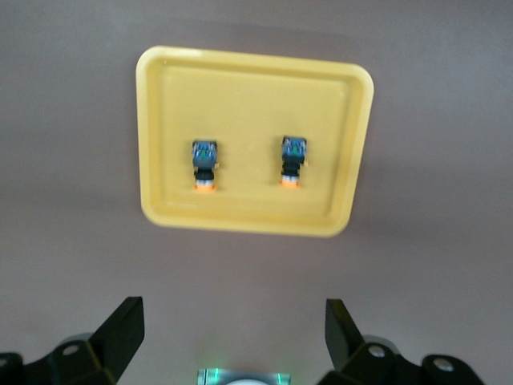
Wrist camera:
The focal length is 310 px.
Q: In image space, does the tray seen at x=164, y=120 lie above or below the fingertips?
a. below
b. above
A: b.
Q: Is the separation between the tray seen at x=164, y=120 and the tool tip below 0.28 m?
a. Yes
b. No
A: b.
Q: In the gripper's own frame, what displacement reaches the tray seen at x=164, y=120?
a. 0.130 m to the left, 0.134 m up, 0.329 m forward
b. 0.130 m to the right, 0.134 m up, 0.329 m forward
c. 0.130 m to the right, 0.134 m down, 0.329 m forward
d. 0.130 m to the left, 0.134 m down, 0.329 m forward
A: a.
